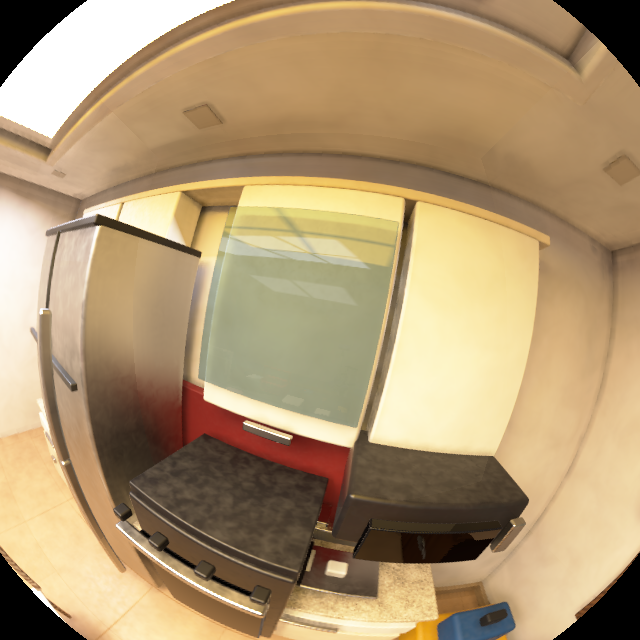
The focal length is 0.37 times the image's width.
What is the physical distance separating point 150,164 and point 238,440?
194.7cm

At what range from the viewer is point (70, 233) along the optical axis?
21.46 inches

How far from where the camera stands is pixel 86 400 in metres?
0.520

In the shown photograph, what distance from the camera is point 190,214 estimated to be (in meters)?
1.092

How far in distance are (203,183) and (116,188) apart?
155.2 cm

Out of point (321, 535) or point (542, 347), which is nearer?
point (542, 347)

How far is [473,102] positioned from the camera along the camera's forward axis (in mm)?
453

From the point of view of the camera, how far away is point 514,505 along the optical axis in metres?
0.392

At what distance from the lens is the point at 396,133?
778 mm

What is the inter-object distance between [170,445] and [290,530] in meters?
0.830

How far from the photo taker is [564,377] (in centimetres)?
80.1

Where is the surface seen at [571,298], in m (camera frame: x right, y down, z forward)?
(1.404, -0.120, 0.792)

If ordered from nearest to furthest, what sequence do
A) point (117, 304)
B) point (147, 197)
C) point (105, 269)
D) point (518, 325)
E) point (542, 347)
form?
1. point (105, 269)
2. point (117, 304)
3. point (518, 325)
4. point (542, 347)
5. point (147, 197)

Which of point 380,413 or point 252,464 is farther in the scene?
point 252,464

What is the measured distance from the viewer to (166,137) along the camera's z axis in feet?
2.916

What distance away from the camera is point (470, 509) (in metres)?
0.425

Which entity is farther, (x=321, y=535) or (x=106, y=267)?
(x=321, y=535)

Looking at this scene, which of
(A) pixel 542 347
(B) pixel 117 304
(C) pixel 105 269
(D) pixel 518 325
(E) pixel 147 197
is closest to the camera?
(C) pixel 105 269

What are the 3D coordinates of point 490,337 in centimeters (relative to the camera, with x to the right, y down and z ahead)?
(61.8, 6.3, 71.0)

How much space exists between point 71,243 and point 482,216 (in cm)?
162.7

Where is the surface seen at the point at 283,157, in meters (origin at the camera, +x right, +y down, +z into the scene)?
(-0.202, -0.898, 1.096)

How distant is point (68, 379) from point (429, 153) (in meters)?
1.740

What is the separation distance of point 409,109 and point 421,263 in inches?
24.58
